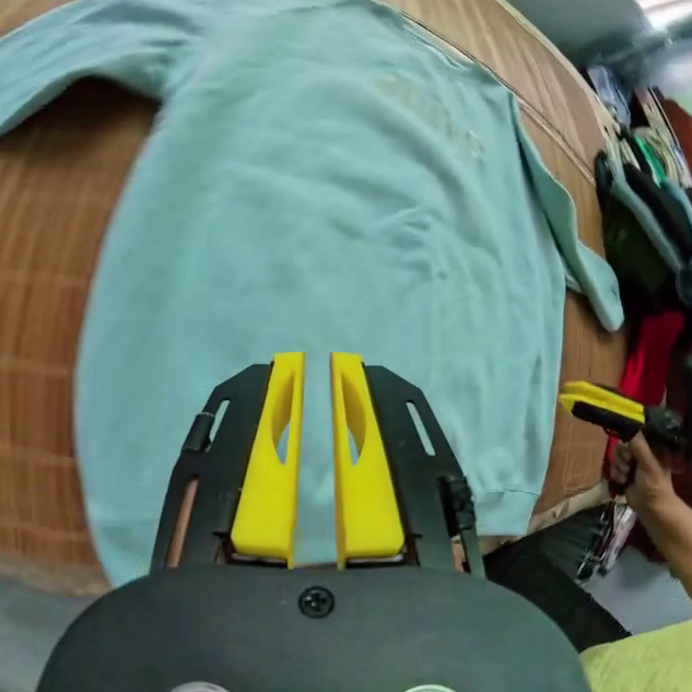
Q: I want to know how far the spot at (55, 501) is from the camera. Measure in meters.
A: 0.152 meters
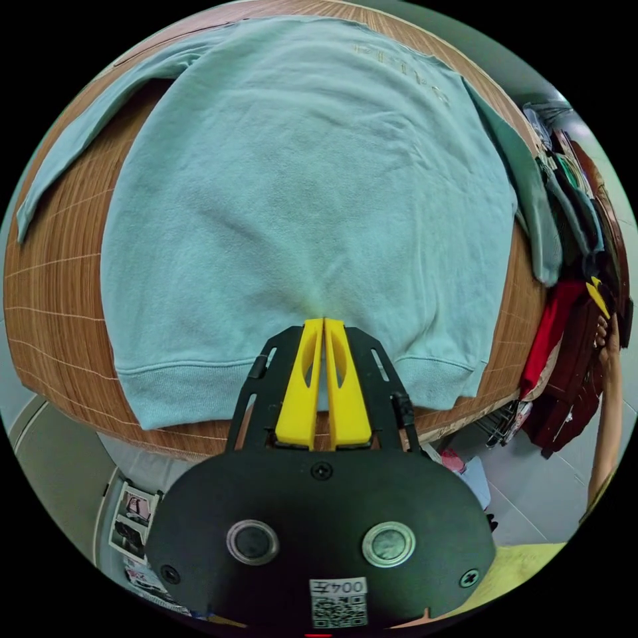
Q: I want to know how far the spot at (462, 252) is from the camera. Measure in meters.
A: 0.192 meters
